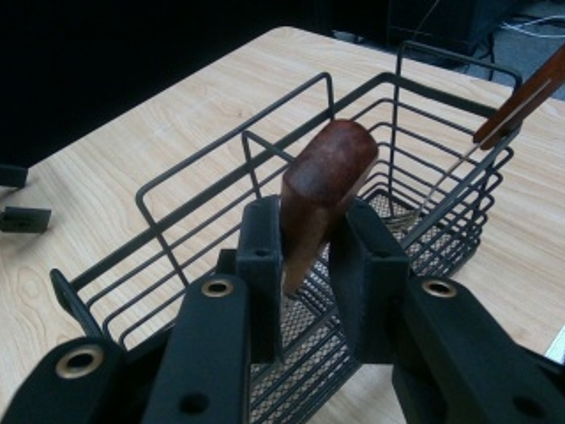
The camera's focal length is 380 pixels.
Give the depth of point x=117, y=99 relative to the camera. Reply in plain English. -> Maybe 75.4 cm.
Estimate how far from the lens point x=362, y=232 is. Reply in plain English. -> Roughly 8.6 cm.
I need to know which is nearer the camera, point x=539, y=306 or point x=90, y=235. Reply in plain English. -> It looks like point x=539, y=306 is nearer.
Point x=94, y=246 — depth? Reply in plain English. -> Roughly 34.3 cm.
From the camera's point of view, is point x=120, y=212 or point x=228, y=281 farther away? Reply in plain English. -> Farther: point x=120, y=212
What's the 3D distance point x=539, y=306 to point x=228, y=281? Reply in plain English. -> About 25.1 cm, straight-line.
